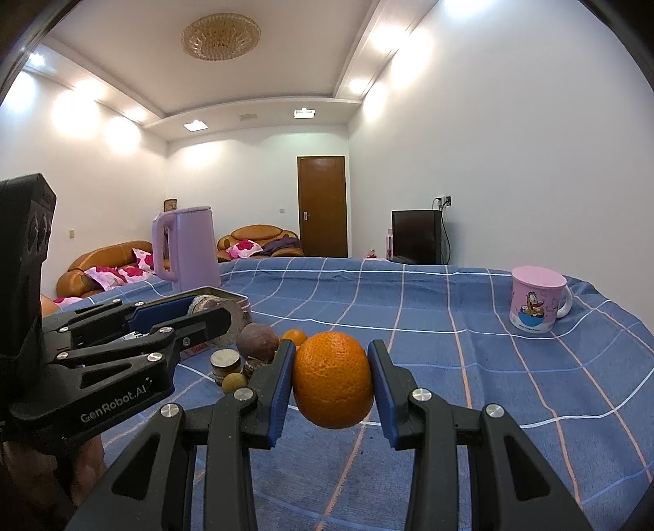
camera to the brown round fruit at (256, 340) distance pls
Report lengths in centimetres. 26.3 cm
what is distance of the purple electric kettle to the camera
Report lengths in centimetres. 55.4 cm
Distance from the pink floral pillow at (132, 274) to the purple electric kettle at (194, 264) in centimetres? 239.2 cm
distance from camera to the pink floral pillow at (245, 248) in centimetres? 361.0 cm
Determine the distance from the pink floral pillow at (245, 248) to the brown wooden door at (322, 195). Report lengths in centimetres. 180.9 cm
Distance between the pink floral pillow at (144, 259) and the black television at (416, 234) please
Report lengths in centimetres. 310.9 cm
